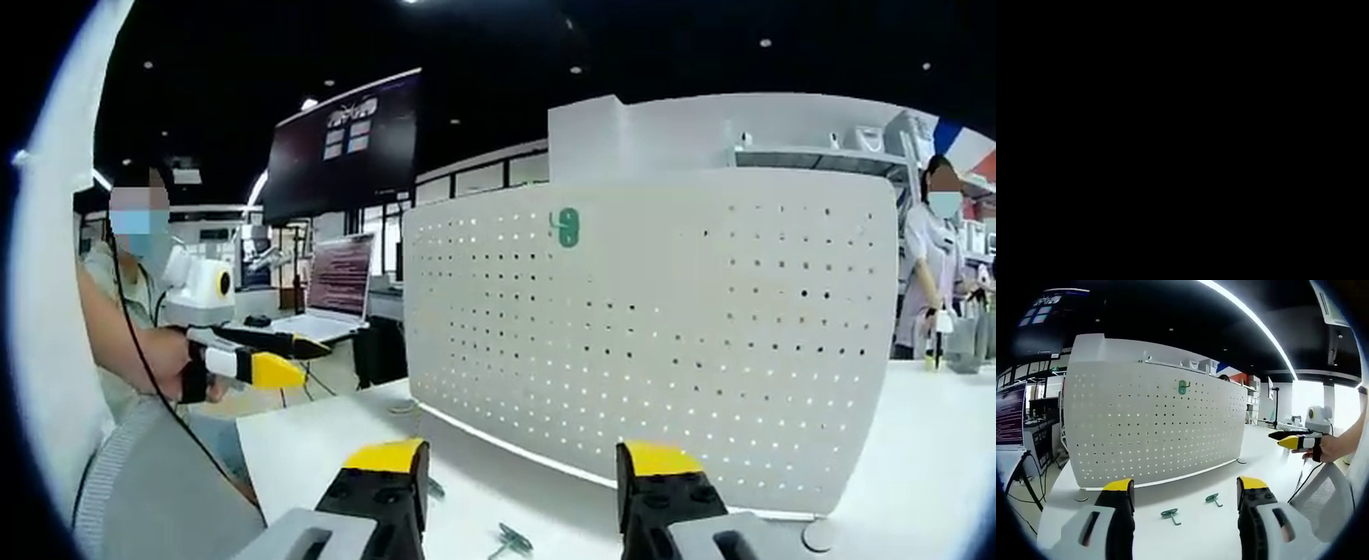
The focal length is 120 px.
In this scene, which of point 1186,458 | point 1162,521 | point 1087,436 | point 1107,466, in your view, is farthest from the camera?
point 1186,458

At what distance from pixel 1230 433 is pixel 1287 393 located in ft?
18.438

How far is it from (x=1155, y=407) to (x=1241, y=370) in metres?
4.763

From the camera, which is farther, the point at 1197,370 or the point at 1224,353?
the point at 1224,353

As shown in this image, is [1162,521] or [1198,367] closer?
[1162,521]

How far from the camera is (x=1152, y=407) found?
32.8cm

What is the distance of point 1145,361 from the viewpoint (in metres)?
2.001

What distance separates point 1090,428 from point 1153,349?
2.936 meters

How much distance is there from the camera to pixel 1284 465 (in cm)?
46.8

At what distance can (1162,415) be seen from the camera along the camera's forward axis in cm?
34.8

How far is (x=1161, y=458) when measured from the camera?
36.8 centimetres

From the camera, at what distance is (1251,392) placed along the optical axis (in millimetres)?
3992

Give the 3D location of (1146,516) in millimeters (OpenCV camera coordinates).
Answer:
(-91, 230, 226)

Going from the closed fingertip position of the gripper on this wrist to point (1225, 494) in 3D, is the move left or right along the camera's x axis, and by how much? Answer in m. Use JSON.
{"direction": "right", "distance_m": 0.134}

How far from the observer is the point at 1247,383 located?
441.1 centimetres

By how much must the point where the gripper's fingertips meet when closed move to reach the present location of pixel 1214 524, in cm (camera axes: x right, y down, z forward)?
(7.5, 19.1, 8.7)

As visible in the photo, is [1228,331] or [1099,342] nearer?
[1099,342]

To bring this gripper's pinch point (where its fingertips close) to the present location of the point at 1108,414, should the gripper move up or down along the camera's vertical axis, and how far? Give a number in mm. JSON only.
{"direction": "up", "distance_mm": 69}

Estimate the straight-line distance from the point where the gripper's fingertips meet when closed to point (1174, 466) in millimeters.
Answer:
292

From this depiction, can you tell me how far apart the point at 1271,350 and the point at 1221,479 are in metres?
3.857

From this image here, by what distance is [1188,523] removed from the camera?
0.219 metres

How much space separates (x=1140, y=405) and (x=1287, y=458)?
839 mm

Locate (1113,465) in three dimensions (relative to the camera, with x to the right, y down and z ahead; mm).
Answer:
(-200, 123, 293)

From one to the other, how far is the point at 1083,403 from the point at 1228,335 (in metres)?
3.166

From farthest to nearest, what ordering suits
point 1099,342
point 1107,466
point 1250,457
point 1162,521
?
1. point 1099,342
2. point 1250,457
3. point 1107,466
4. point 1162,521

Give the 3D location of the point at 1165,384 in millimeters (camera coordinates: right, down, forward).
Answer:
(-53, -108, 336)

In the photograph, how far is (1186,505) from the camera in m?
0.280
